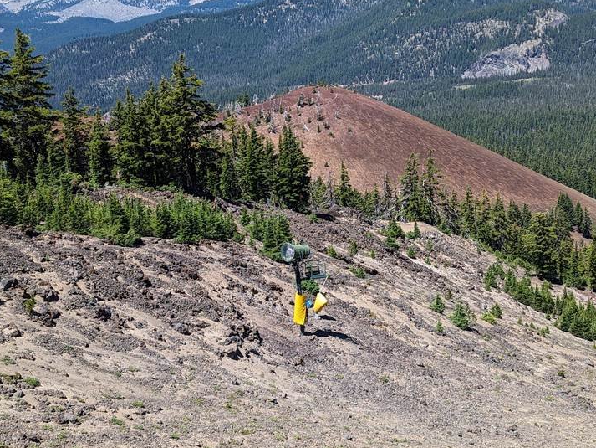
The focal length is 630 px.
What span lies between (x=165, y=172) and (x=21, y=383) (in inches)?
1512

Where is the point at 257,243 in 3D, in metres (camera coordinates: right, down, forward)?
(-2.35, 1.10, 35.91)

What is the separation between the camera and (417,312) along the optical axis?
108 feet

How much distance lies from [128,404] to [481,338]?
21.3 metres

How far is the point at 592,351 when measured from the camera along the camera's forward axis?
36.7 meters

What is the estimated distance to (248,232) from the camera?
38.1 meters

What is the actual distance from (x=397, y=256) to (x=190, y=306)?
2522cm

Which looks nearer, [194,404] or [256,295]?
[194,404]

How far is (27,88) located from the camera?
46845mm

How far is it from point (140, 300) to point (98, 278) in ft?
6.16

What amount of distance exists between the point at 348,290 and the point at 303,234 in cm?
1100

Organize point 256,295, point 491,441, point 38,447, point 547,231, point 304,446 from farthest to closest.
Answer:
point 547,231 > point 256,295 > point 491,441 > point 304,446 > point 38,447

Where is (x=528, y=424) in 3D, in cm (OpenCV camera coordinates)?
(798, 694, 2175)

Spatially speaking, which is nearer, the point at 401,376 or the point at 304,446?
the point at 304,446

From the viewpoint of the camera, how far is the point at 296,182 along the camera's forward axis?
62037 millimetres

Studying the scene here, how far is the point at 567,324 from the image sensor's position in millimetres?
41977

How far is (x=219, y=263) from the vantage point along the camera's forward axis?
29704 millimetres

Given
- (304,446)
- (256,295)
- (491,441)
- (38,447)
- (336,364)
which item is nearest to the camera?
(38,447)

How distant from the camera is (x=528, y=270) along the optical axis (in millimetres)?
70456

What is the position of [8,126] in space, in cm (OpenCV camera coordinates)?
(-2101, -710, 4521)

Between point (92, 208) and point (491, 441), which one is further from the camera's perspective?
point (92, 208)

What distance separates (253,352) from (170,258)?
791 centimetres

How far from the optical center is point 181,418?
1580 centimetres
